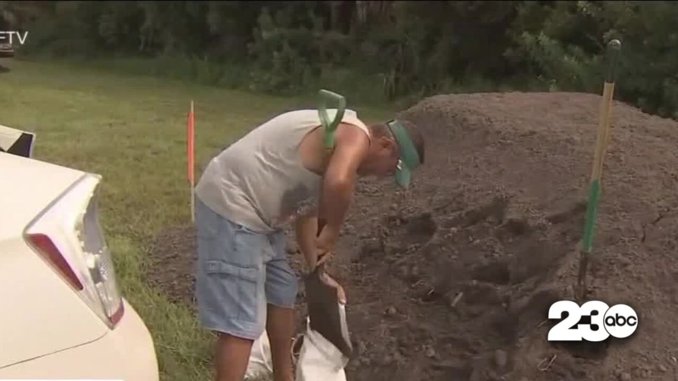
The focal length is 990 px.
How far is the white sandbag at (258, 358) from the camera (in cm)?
444.9
